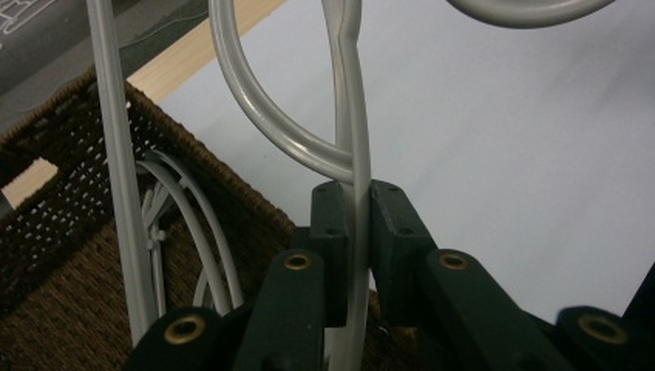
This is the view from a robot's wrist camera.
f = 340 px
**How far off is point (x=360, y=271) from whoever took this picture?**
96 mm

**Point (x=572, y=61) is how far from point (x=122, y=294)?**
512 mm

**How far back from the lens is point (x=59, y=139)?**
253 mm

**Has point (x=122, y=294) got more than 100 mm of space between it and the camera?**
Yes

